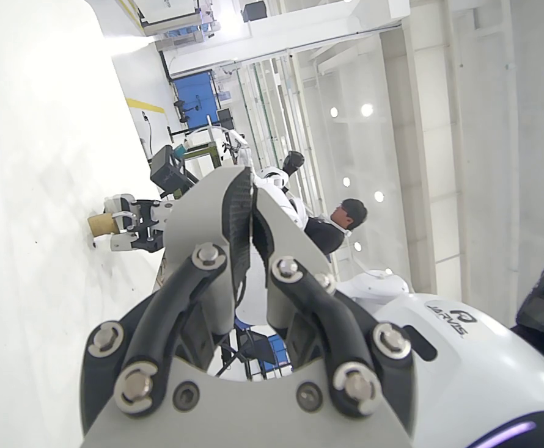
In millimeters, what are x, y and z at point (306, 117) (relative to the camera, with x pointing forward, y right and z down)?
(5368, 653, -2004)

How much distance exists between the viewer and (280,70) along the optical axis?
5241mm

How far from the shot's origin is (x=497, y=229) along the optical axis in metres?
3.162

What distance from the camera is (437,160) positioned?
346.0 centimetres

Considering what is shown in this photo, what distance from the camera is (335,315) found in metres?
0.080

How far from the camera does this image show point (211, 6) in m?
4.571

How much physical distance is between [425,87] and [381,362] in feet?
12.744

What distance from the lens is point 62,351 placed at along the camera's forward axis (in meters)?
0.280

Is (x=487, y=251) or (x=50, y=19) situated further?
(x=487, y=251)

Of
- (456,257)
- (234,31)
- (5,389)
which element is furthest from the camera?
(456,257)

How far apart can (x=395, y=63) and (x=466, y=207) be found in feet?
6.378

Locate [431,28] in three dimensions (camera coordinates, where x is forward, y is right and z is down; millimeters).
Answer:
(2997, 1767, -2130)

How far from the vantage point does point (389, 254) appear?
5040 millimetres

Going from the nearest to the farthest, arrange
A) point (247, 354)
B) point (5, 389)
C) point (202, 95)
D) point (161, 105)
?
1. point (5, 389)
2. point (247, 354)
3. point (161, 105)
4. point (202, 95)

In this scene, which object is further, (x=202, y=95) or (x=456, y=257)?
(x=202, y=95)

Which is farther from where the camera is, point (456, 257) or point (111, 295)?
point (456, 257)

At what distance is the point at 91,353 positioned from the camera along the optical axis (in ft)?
0.236

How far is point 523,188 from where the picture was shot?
8.908 feet

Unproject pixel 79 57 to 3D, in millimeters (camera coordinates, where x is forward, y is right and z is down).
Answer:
(470, -348, -300)

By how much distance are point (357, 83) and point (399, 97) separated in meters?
0.883

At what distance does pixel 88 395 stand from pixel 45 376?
10.27 inches

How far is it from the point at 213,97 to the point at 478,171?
14.090 ft

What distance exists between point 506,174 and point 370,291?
307.8 cm
